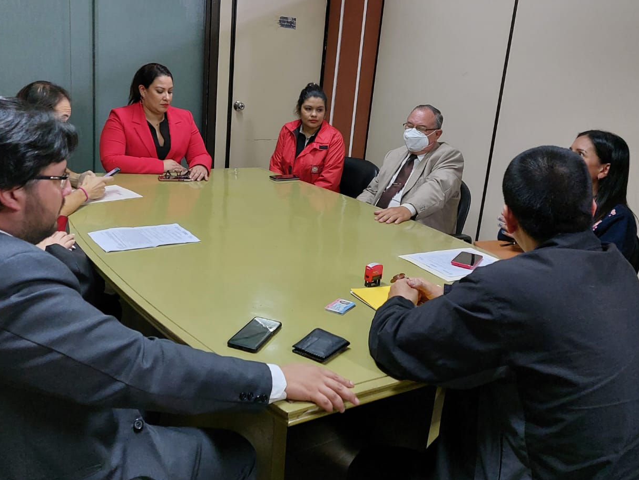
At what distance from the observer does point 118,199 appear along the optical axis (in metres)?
2.53

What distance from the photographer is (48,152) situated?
988mm

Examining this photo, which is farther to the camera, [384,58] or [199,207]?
[384,58]

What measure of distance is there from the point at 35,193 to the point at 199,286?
726mm

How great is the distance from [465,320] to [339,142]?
8.08 feet

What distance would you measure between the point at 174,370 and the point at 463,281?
24.5 inches

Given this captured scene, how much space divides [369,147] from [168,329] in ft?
11.4

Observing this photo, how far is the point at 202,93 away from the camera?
4.12 m

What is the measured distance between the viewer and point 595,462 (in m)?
1.14

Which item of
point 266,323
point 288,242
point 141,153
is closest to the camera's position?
point 266,323

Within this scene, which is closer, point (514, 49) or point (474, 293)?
point (474, 293)

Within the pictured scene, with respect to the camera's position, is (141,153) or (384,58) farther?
(384,58)

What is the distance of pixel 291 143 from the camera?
11.7 ft

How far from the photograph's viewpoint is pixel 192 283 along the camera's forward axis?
168 centimetres

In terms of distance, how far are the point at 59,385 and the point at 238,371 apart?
13.0 inches

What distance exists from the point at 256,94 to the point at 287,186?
151 cm

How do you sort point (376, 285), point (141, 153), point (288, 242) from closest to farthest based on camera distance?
point (376, 285), point (288, 242), point (141, 153)

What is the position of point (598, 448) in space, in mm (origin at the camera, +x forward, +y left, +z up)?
(1137, -540, -402)

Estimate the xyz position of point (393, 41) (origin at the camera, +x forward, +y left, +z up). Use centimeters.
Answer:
(431, -57, 153)

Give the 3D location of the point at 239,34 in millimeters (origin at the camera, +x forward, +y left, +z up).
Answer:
(4087, 593, 1519)

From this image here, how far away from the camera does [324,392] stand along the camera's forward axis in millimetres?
1182

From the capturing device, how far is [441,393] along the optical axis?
1.54 metres

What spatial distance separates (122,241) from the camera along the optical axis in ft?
6.50
